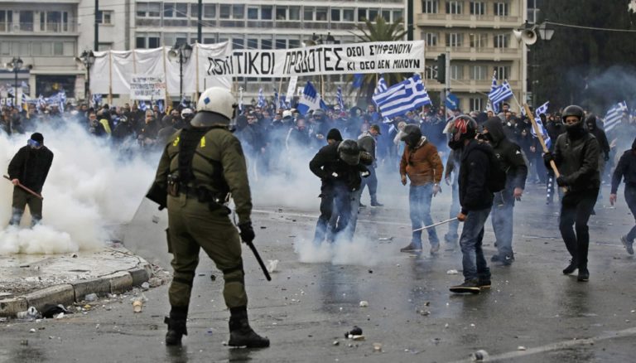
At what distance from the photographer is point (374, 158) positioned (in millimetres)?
21469

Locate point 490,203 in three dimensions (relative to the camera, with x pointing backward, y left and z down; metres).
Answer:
(-10.57, -1.60, 0.20)

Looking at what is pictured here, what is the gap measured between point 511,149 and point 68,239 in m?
5.24

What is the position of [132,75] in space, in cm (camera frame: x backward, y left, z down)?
(-3847, 626, -358)

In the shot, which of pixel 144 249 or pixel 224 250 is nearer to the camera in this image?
pixel 224 250

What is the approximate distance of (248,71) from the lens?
31.0m

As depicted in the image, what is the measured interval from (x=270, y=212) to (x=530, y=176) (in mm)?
12220

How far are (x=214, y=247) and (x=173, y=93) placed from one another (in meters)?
34.5

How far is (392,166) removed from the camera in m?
28.5

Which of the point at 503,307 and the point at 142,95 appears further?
the point at 142,95

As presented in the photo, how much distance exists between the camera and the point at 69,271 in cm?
1134

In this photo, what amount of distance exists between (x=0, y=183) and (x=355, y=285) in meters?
5.87

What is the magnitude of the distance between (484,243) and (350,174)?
2421 millimetres

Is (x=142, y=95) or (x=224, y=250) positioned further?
(x=142, y=95)

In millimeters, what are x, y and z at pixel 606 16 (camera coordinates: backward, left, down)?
(-57656, -14572, -8300)

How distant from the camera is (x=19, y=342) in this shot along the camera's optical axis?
7980mm

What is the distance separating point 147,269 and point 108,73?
1164 inches

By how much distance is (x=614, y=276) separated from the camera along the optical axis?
11266 millimetres

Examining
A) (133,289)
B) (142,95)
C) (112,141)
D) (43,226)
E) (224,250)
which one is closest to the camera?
(224,250)

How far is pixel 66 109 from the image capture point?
40656 mm

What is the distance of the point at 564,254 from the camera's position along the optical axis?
13.2m

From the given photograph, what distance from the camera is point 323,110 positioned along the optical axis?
2886 cm

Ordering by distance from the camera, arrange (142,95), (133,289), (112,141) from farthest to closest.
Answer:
1. (142,95)
2. (112,141)
3. (133,289)
